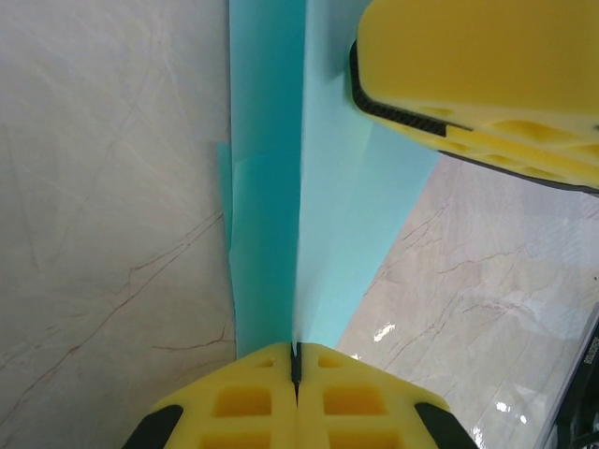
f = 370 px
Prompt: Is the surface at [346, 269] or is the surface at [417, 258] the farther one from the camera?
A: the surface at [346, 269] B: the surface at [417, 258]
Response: B: the surface at [417, 258]

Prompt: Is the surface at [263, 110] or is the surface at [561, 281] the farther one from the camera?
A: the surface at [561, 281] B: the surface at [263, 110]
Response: A: the surface at [561, 281]

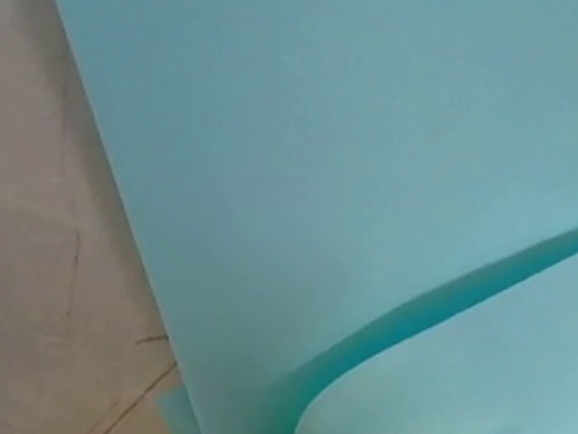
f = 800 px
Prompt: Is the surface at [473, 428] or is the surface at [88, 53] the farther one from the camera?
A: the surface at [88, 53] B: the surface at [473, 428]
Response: B: the surface at [473, 428]

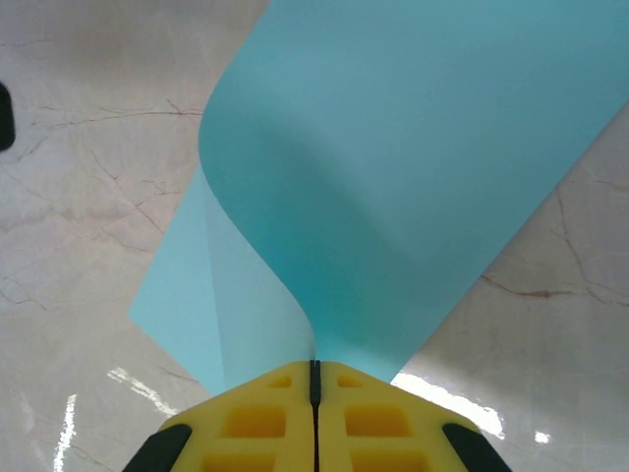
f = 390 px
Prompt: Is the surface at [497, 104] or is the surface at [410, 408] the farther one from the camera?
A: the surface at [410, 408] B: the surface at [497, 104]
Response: B: the surface at [497, 104]

